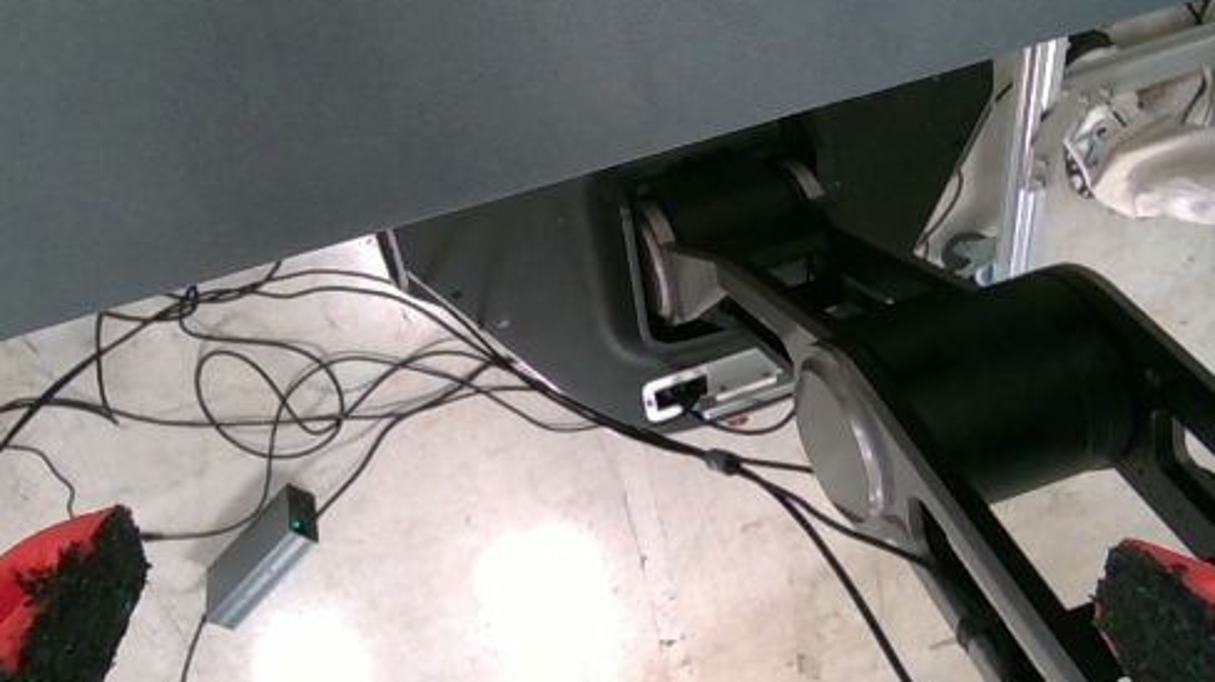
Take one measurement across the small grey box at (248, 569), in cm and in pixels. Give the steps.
Physical size: about 23.9 cm
Opposite edges: (204, 617), (314, 498)
Size in pixels = sqrt((314 - 204)^2 + (617 - 498)^2) = 162 px
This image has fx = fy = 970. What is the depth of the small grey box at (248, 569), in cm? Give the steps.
Depth = focal length * physical size / size in pixels = 970 * 23.9 / 162 = 143.1 cm
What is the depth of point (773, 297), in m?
0.685
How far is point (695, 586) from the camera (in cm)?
169.3
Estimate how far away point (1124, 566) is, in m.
0.095
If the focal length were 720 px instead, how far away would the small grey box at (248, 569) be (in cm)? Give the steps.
Depth = focal length * physical size / size in pixels = 720 * 23.9 / 162 = 106.2 cm
